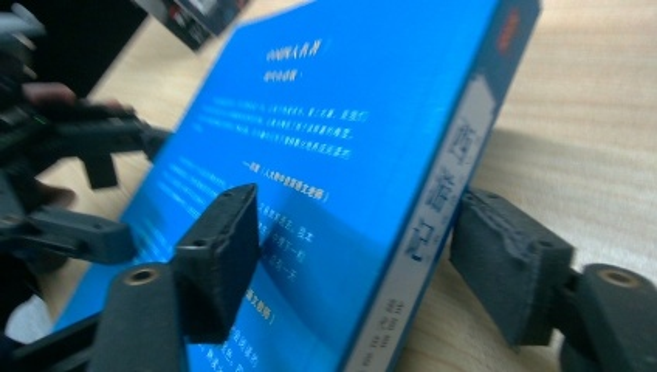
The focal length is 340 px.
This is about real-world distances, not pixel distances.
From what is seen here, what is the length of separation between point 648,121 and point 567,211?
43 millimetres

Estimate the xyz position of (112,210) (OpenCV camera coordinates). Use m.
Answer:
(-0.197, 0.022, 0.306)

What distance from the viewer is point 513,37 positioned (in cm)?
9.8

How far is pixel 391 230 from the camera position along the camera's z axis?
8.8cm

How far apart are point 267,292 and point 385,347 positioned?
35 millimetres

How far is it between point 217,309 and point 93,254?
0.397ft

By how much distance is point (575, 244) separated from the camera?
11.4cm

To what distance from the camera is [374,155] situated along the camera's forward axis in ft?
0.276

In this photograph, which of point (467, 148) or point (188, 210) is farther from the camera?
point (188, 210)

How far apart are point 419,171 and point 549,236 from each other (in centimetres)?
3.3

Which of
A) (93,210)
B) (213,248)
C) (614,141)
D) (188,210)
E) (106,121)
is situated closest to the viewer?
(213,248)

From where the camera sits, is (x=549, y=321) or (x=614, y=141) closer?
(x=549, y=321)

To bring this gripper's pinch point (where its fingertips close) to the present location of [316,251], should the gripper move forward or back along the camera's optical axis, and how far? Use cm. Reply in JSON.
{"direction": "back", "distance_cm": 2.9}

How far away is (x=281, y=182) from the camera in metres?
0.103

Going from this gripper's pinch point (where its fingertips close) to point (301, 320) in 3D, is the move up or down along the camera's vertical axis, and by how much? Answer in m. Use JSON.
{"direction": "down", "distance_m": 0.025}

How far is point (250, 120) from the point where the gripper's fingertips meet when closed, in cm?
6.5

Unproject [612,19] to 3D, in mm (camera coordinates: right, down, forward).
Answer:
(120, -70, 141)

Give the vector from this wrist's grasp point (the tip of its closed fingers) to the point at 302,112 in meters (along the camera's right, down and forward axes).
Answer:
(-0.017, -0.031, 0.002)

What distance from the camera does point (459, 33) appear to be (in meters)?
0.098

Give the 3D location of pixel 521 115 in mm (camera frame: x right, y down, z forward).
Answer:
(83, -30, 144)

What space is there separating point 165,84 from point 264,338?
0.358 m

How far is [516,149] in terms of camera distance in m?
0.138

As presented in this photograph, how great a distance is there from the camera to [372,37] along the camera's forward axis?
0.334ft

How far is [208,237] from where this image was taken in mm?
68

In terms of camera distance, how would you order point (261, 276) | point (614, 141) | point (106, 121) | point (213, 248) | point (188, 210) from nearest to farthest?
1. point (213, 248)
2. point (261, 276)
3. point (614, 141)
4. point (188, 210)
5. point (106, 121)

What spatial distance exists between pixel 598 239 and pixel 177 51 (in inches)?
16.58

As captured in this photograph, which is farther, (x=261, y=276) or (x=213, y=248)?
(x=261, y=276)
